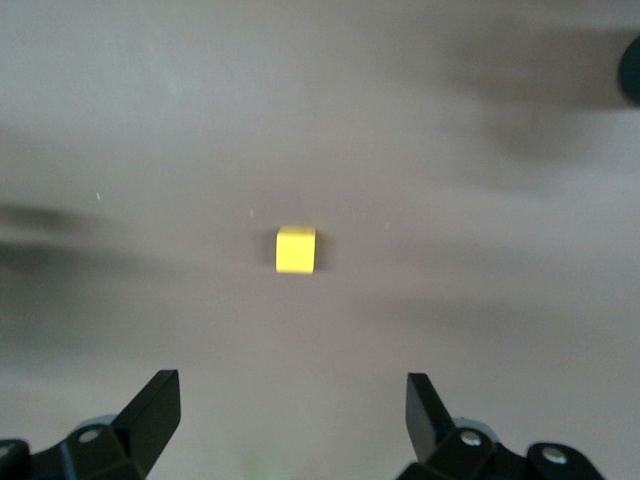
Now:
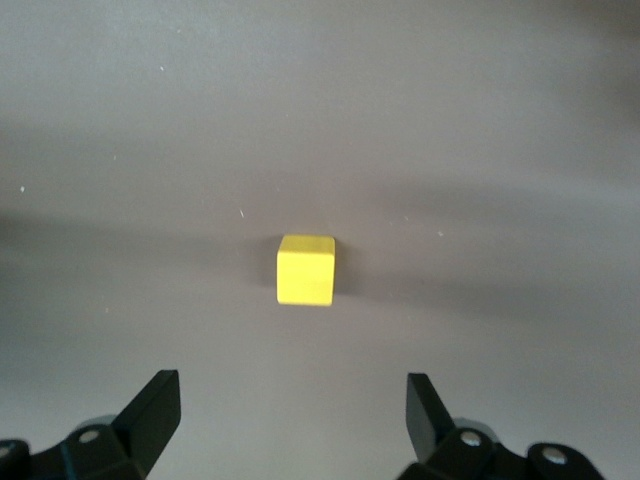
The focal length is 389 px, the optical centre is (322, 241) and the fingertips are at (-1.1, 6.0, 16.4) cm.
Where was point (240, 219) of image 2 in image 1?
[250, 217]
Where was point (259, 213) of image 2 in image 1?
[264, 212]
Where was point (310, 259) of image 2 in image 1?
[299, 240]
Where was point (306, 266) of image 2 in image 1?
[296, 245]
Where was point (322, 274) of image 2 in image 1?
[307, 250]
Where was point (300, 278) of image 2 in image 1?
[292, 253]
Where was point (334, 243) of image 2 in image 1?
[315, 232]
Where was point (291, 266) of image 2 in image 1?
[286, 244]
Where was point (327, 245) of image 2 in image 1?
[310, 230]
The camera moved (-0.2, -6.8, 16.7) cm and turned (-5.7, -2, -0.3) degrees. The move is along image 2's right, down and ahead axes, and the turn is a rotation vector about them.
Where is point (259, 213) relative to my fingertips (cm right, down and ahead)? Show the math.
Same point in image 1: (264, 212)
Lens distortion: small
With the camera's turn undone = (264, 212) rotated by (5.7, 2, 0.3) degrees = (277, 173)
Shift in y = 173 − 213 = -40 px
Pixels from centre = 173 − 241 = -68 px
Depth = (focal length × move down − pixels from centre × move ahead) / shift = (389 × (-6.8) − (-68) × 16.7) / (-40) = (-2645.2 − (-1135.6)) / (-40) = -1509.6 / (-40) = 37.7 cm
Right of the camera = (x − centre x) × depth / focal length = (259 − 322) × 37.7 / 389 = -6.1 cm
Down from the camera = (y − centre y) × depth / focal length = (213 − 241) × 37.7 / 389 = -2.7 cm
From the fingertips = (right, down, depth) − fingertips = (-6.1, -2.7, 37.7) − (-1.1, 6.0, 16.4) = (-5.0, -8.7, 21.3) cm
Is that point where the fingertips would close? no
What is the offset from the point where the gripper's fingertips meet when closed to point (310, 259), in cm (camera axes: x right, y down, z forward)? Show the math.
Same point in image 1: (299, 240)
Lens distortion: small
With the camera's turn undone = (299, 240) rotated by (5.7, 2, 0.3) degrees = (313, 201)
Shift in y = 201 − 259 = -58 px
Pixels from centre = 201 − 241 = -40 px
Depth = (focal length × move down − pixels from centre × move ahead) / shift = (389 × (-6.8) − (-40) × 16.7) / (-58) = (-2645.2 − (-668)) / (-58) = -1977.2 / (-58) = 34.1 cm
Right of the camera = (x − centre x) × depth / focal length = (310 − 322) × 34.1 / 389 = -1.1 cm
Down from the camera = (y − centre y) × depth / focal length = (259 − 241) × 34.1 / 389 = 1.6 cm
From the fingertips = (right, down, depth) − fingertips = (-1.1, 1.6, 34.1) − (-1.1, 6.0, 16.4) = (0.0, -4.4, 17.7) cm
Is that point where the fingertips would close? no
